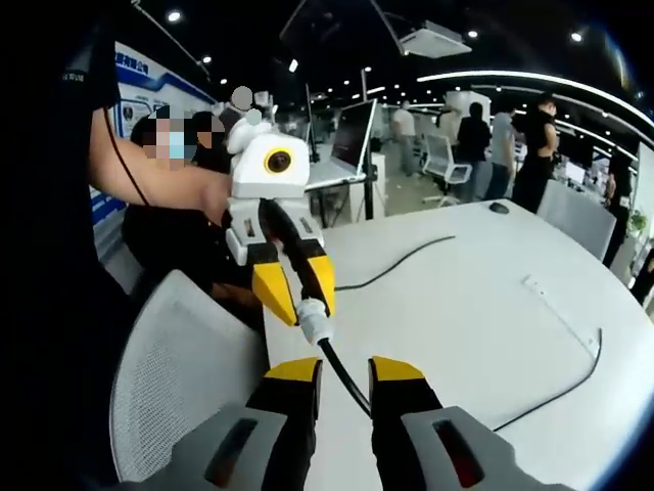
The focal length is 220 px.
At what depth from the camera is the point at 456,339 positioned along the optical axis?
303mm

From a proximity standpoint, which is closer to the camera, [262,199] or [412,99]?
[262,199]

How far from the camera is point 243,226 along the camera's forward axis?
17.0 centimetres

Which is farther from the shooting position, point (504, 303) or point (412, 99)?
point (412, 99)

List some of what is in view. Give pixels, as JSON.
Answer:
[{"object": "thin black cable", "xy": [344, 375]}]

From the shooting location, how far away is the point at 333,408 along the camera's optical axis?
23.3cm

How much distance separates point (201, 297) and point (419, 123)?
4732mm

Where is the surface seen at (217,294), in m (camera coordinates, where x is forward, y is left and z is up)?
(0.628, 0.394, -0.132)

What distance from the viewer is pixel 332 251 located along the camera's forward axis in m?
0.56

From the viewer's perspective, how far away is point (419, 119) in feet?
11.83

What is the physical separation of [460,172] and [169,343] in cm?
282.3

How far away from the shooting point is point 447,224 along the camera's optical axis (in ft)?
2.12

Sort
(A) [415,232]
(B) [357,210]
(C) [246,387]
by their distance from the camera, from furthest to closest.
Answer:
(B) [357,210] > (A) [415,232] > (C) [246,387]

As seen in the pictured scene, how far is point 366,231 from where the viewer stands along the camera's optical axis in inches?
24.84

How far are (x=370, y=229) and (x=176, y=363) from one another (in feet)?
1.91

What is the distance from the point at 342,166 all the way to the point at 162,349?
72.1cm

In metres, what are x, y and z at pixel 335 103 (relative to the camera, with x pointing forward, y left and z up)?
(3.689, 0.021, 3.097)

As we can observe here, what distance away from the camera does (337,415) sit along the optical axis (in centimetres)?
22.3
